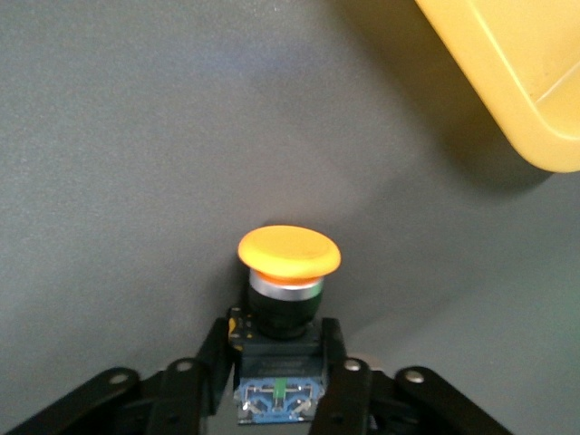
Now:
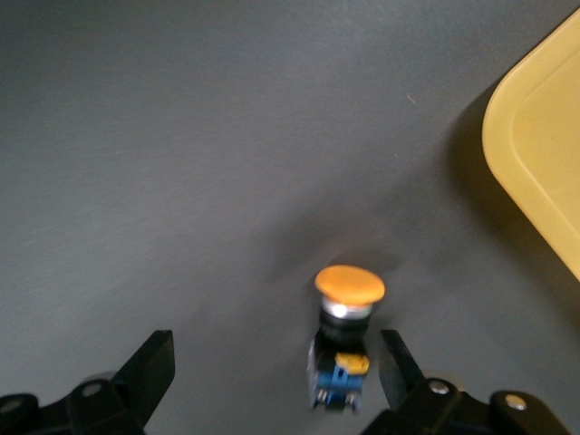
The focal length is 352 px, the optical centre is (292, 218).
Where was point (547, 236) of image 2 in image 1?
out of view
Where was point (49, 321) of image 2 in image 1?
out of view
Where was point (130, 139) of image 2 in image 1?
out of view
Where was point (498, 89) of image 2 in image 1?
out of view
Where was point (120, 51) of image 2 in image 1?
out of view
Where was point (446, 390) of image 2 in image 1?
on the gripper
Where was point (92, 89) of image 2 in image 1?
out of view
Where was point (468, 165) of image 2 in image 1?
out of view
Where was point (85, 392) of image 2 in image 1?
on the gripper
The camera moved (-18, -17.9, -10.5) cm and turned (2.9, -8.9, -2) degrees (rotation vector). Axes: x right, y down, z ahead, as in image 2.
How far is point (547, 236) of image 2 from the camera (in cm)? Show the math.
In image 1: out of view, so can't triangulate
Depth by eye: about 18.1 cm
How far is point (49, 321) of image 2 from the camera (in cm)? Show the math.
In image 1: out of view, so can't triangulate
Depth by eye: about 22.1 cm
